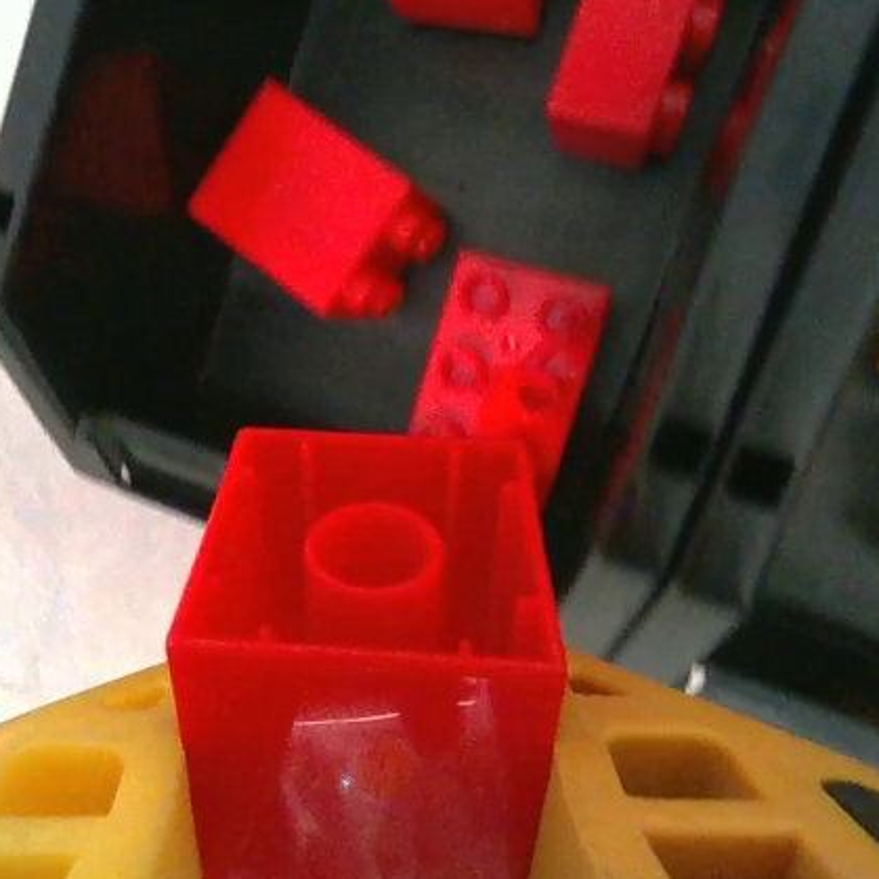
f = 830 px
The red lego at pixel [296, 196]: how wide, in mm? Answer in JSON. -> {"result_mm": 31}
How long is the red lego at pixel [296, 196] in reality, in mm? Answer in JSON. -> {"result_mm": 46}
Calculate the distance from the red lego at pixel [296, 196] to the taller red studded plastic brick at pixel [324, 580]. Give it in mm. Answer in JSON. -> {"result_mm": 110}
